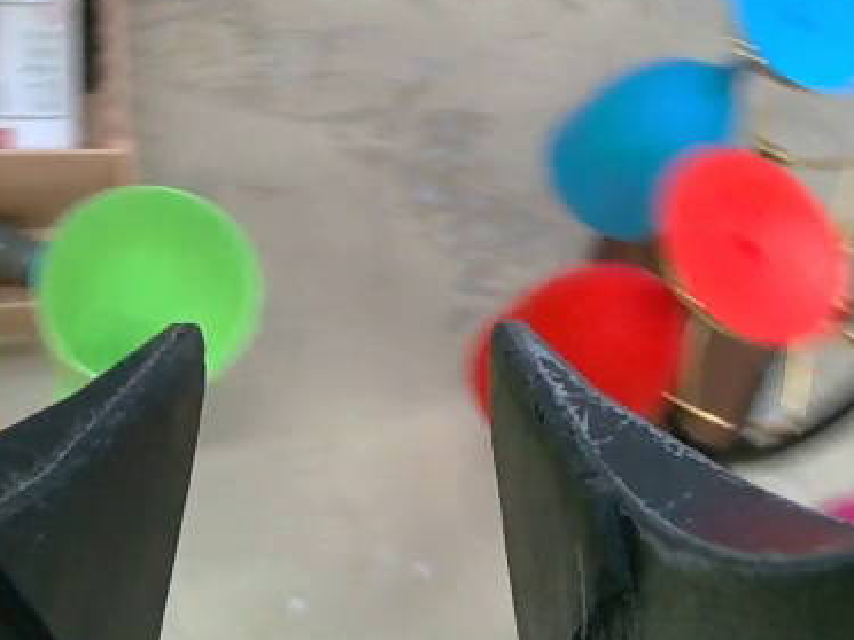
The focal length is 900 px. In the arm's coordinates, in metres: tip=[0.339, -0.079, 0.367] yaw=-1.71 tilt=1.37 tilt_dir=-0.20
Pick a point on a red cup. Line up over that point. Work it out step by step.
Red cup: at (609, 317)
Spot straight below the gripper: (161, 587)
Gap right in the image ≈ 0.153 m
Gap up in the image ≈ 0.086 m
Image right, in the arm's axes = (cos(yaw), sin(yaw)) = (cos(-1.71), sin(-1.71)) = (-0.139, -0.990)
Image up, in the arm's axes = (-sin(yaw), cos(yaw)) = (0.990, -0.139)
Move = gap right × image right + gap up × image up = 0.153 × (-0.139, -0.990) + 0.086 × (0.990, -0.139) = (0.064, -0.163) m
Goal = tip + move = (0.339, -0.079) + (0.064, -0.163) = (0.403, -0.242) m
Length of the move = √(0.064² + (-0.163)²) = 0.175 m
Lined up before moving (within 0.02 m)? 0.175 ≥ 0.02, so no
